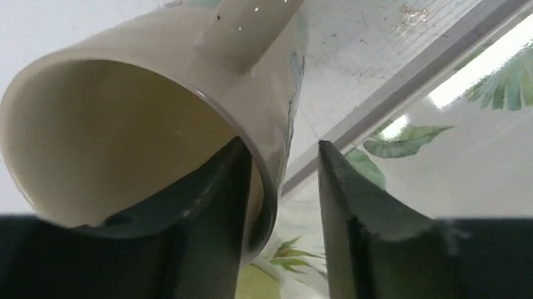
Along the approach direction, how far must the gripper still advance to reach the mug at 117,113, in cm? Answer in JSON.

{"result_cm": 1.8}

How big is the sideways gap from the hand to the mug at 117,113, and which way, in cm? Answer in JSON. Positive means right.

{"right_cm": -7.2}

